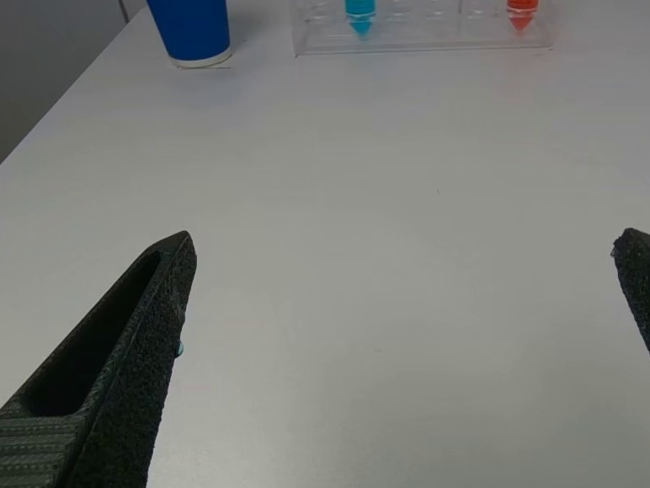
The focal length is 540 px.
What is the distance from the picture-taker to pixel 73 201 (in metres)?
0.373

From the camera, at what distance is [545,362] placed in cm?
24.1

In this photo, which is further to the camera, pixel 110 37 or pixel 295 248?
pixel 110 37

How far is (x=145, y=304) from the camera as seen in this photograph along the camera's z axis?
3.85 inches

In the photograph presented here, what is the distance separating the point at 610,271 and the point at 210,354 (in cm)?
21.1

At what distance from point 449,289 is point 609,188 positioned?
13.6cm

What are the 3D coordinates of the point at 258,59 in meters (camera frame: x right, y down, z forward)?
(-0.061, -0.171, 0.517)

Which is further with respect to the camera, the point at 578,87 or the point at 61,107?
the point at 61,107

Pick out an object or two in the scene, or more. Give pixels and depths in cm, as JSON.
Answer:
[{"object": "blue-pigment tube", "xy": [359, 1], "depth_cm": 50.4}]

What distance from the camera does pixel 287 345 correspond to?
0.265 m

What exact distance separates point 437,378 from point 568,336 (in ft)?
0.224

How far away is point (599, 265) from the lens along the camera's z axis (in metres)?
0.282

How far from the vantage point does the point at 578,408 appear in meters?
0.223

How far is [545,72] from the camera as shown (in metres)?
0.451

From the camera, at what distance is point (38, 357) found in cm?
27.7

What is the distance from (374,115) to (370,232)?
135 mm

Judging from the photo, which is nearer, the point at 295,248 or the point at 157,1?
the point at 295,248

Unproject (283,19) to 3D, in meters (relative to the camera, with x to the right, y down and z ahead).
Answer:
(-0.043, -0.239, 0.593)
